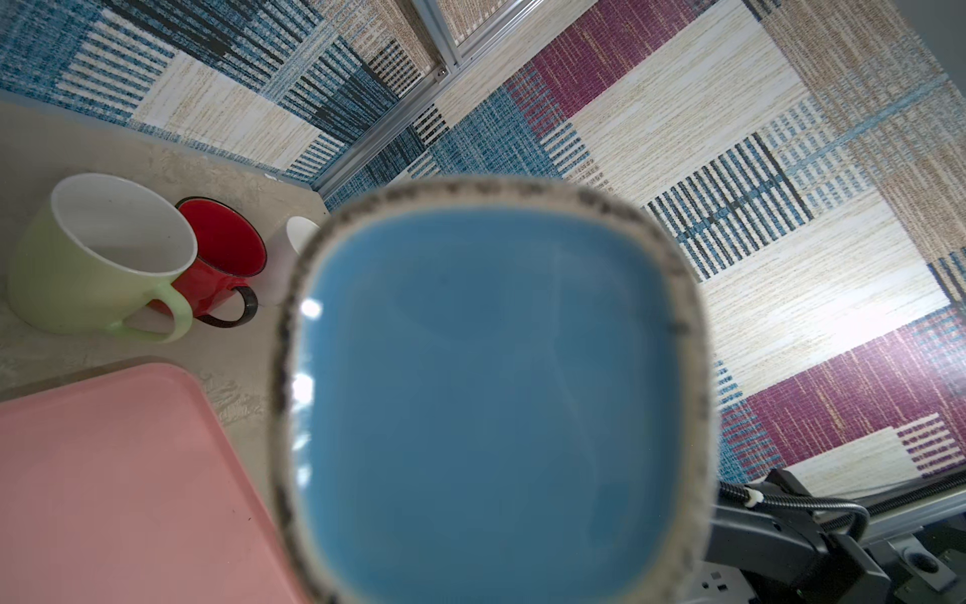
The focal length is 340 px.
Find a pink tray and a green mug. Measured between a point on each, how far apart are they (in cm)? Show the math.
Pink tray: at (136, 517), depth ~ 24.6 cm
Green mug: at (122, 223), depth ~ 27.4 cm
Gap in the image plane ~ 21.0 cm
Depth gap = 27.4 - 24.6 = 2.8 cm
Straight-line distance = sqrt(gap in the image plane**2 + depth gap**2) = sqrt(21.0**2 + 2.8**2) = 21.2 cm
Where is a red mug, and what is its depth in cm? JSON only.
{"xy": [233, 256], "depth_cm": 37.6}
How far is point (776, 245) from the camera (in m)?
0.557
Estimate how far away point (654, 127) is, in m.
0.591
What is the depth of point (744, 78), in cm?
54.9
